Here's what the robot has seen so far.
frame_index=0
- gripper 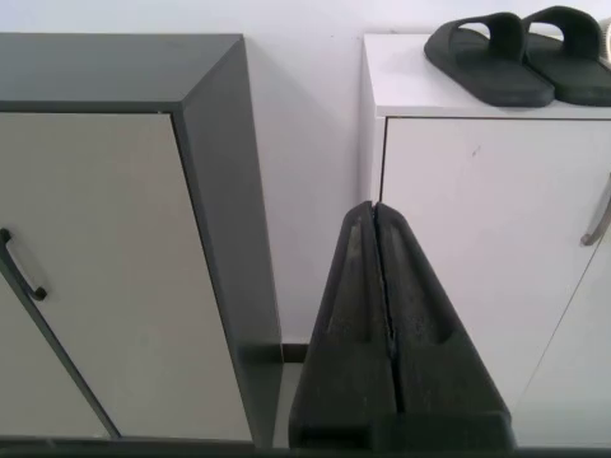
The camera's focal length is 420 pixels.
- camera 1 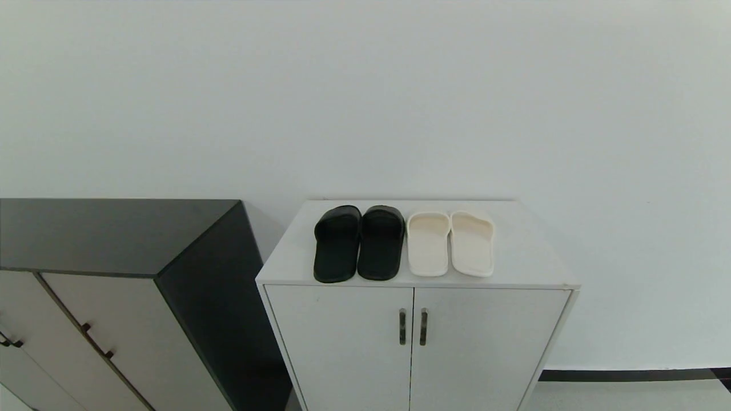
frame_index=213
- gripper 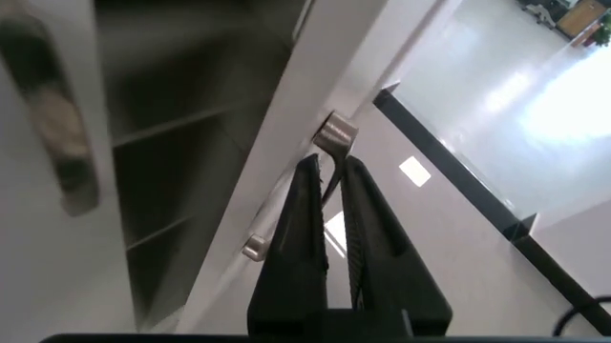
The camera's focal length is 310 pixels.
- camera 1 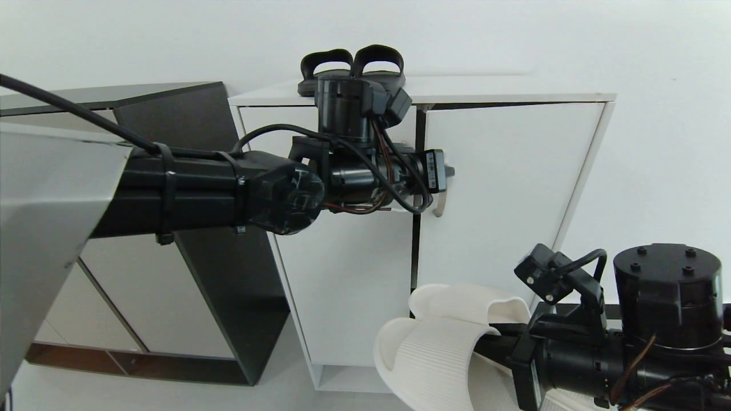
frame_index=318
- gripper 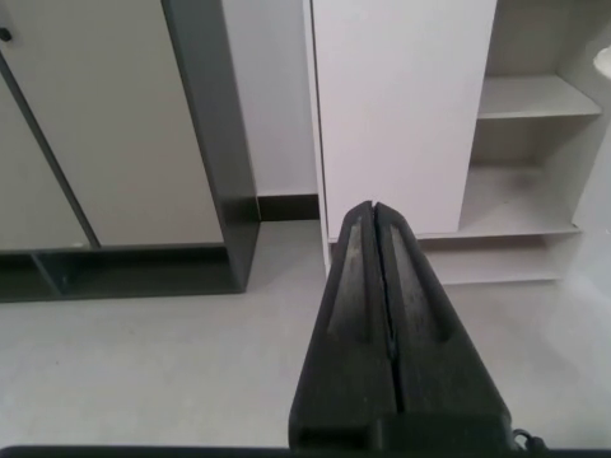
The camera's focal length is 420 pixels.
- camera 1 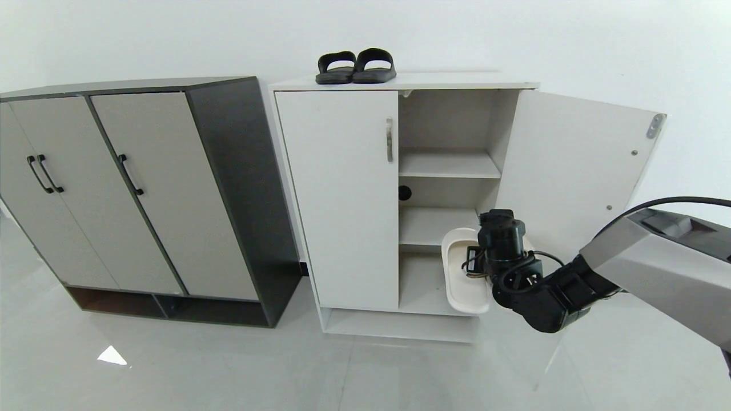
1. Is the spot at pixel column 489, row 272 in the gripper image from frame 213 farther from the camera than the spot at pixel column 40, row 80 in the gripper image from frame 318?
Yes
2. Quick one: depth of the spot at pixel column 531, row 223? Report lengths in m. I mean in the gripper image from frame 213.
1.427 m
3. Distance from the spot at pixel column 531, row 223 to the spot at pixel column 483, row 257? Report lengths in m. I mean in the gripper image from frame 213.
0.320 m
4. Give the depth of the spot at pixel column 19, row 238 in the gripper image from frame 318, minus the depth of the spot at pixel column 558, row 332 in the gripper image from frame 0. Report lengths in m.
0.260 m
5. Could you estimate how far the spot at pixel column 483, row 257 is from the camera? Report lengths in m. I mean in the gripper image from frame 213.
1.340 m
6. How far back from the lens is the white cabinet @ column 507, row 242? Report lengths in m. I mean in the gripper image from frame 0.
0.425 m
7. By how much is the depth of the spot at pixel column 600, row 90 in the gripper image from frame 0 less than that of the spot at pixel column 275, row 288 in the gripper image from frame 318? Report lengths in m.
0.510 m
